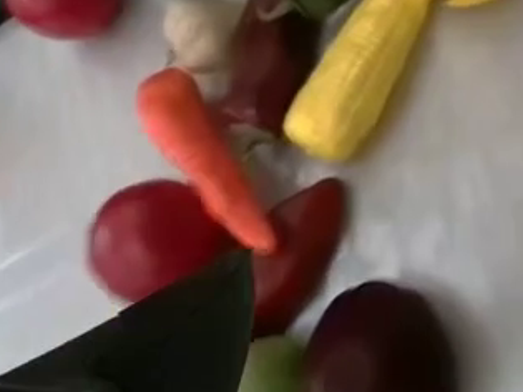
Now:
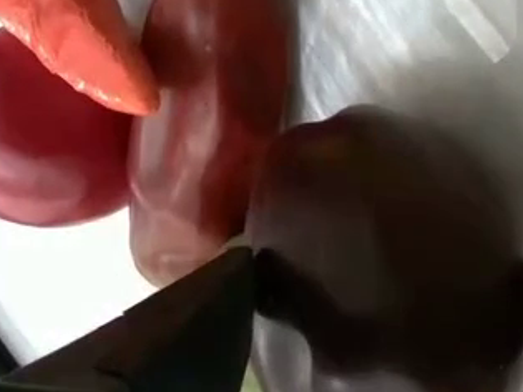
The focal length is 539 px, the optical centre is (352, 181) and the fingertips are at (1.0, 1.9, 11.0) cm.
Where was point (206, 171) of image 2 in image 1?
[264, 300]
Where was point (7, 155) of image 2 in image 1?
[142, 249]
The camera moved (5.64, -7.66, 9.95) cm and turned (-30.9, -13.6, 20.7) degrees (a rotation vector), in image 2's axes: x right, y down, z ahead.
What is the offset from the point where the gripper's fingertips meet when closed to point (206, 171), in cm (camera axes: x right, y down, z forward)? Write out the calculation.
In image 1: (264, 300)
Lens distortion: small
With the camera's turn undone = (264, 300) rotated by (30.9, 13.6, -20.7) degrees = (387, 7)
Parallax in x = 387 - 206 = 181 px
Pixels from centre = 387 - 352 = 35 px
Depth = (focal length * move right - pixels from centre * move ahead) / parallax = (539 * 5.64 - 35 * 9.95) / 181 = (3039.96 - 348.25) / 181 = 2691.71 / 181 = 14.9 cm
Right of the camera = (x - centre x) * depth / focal length = (206 - 352) * 14.9 / 539 = -4.0 cm
Down from the camera = (y - centre y) * depth / focal length = (171 - 181) * 14.9 / 539 = -0.3 cm
From the fingertips = (right, down, depth) - fingertips = (-4.0, -0.3, 14.9) - (1.0, 1.9, 11.0) = (-5.0, -2.2, 3.9) cm
Would the fingertips close on that exact spot? no
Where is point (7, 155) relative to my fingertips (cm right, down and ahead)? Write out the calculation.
In image 1: (142, 249)
Lens distortion: small
With the camera's turn undone = (142, 249) rotated by (30.9, 13.6, -20.7) degrees = (256, 4)
Parallax in x = 256 - 7 = 249 px
Pixels from centre = 256 - 352 = -96 px
Depth = (focal length * move right - pixels from centre * move ahead) / parallax = (539 * 5.64 - (-96) * 9.95) / 249 = (3039.96 - (-955.2)) / 249 = 3995.16 / 249 = 16.0 cm
Right of the camera = (x - centre x) * depth / focal length = (7 - 352) * 16.0 / 539 = -10.2 cm
Down from the camera = (y - centre y) * depth / focal length = (155 - 181) * 16.0 / 539 = -0.8 cm
From the fingertips = (right, down, depth) - fingertips = (-10.2, -0.8, 16.0) - (1.0, 1.9, 11.0) = (-11.2, -2.7, 5.0) cm
Would the fingertips close on that exact spot? no
